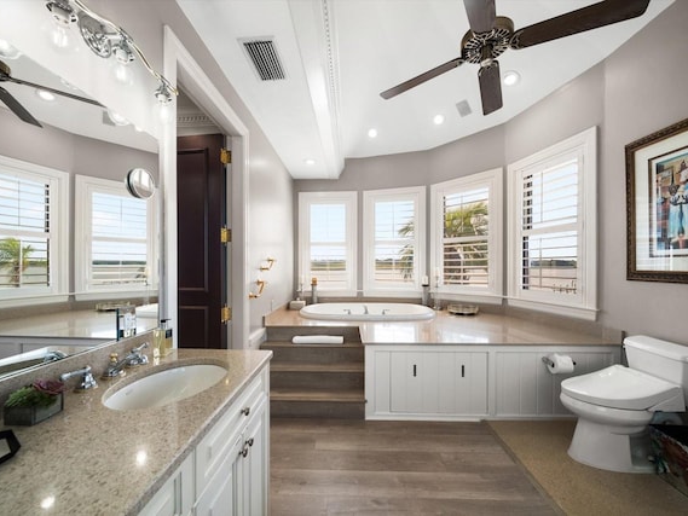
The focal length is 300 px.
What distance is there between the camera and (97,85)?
113cm

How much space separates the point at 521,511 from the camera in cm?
163

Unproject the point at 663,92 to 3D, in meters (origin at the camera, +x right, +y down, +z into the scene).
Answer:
(2.18, -1.13, 2.10)

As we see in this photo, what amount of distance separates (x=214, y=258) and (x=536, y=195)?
10.5 feet

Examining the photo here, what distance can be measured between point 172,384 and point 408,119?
142 inches

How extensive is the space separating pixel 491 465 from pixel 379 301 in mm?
2531

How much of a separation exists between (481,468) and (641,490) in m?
0.83

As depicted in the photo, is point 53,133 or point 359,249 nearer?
point 53,133

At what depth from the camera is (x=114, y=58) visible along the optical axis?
120 cm

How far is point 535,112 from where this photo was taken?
314 cm

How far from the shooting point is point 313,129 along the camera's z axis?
2.93m

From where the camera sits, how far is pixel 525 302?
3.25 m

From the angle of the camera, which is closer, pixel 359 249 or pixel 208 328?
pixel 208 328

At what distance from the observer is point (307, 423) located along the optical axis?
2453mm

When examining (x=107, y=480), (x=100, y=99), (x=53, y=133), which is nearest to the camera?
(x=107, y=480)

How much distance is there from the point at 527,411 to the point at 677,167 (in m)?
2.02

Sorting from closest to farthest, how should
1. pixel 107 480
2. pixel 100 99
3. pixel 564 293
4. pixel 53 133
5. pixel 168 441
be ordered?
pixel 107 480
pixel 168 441
pixel 53 133
pixel 100 99
pixel 564 293

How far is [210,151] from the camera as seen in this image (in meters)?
2.49

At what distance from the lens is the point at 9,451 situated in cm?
67

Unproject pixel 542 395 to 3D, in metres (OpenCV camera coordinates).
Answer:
(1.61, 1.12, 2.47)

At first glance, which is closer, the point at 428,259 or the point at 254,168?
the point at 254,168

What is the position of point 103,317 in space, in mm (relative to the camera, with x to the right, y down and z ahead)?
(-935, 230, 1159)

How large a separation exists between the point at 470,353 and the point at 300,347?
1.52 metres
